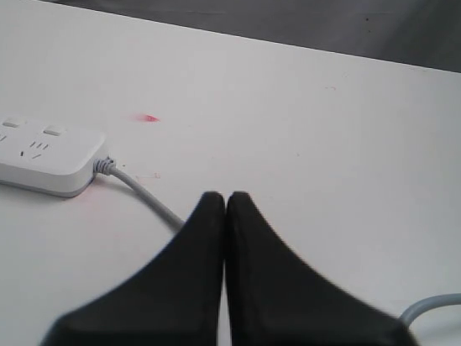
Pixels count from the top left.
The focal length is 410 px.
the power strip ahead of fingertips along the gripper's pointing direction	235 millimetres.
lateral correction for the power strip	Left.
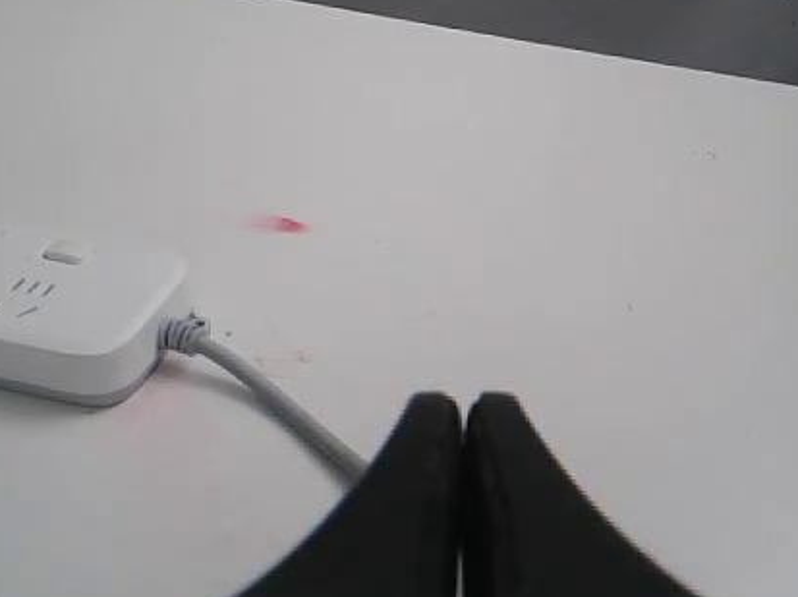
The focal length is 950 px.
the power strip ahead of fingertips along the gripper's pointing direction	232 millimetres.
lateral correction for the power strip	Left.
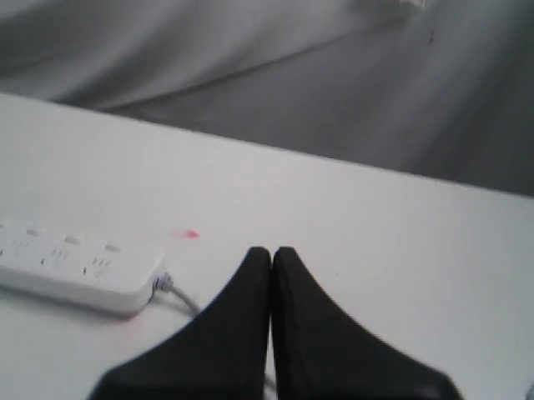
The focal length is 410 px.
the power strip ahead of fingertips along the gripper's pointing direction	222 millimetres.
lateral correction for the power strip	Left.
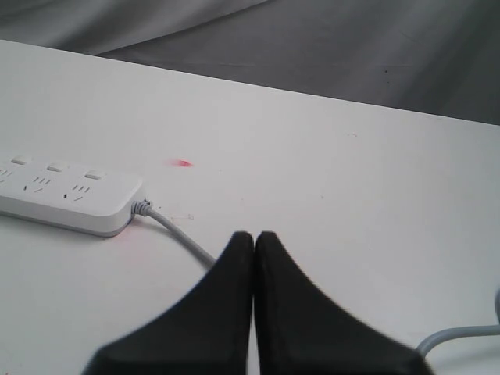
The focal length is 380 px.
the power strip ahead of fingertips along the gripper's pointing direction	234 millimetres.
lateral correction for the power strip	Left.
